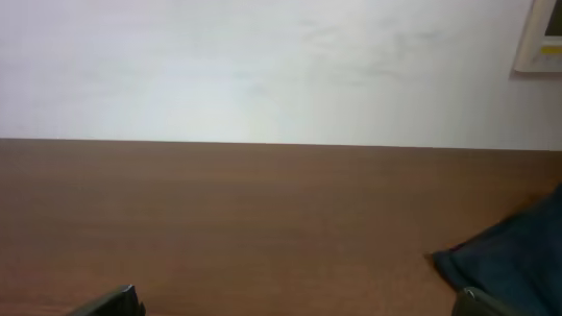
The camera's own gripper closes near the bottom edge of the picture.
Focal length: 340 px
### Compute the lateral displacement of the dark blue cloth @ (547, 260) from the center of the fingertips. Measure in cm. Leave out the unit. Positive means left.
-25.8

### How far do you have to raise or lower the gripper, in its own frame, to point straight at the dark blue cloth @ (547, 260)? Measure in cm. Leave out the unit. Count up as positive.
-14.8

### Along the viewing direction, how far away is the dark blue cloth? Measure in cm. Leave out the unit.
34.6

